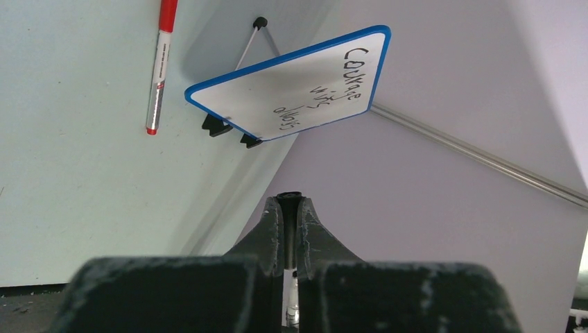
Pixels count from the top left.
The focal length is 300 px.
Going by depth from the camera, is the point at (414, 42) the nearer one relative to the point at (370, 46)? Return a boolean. False
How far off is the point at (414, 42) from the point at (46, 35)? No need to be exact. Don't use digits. Seventy-two centimetres
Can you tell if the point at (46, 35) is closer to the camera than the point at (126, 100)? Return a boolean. True
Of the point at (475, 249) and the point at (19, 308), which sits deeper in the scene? The point at (475, 249)
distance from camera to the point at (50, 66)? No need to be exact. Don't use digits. Nineteen centimetres
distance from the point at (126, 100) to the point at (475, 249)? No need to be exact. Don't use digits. Ninety-five centimetres
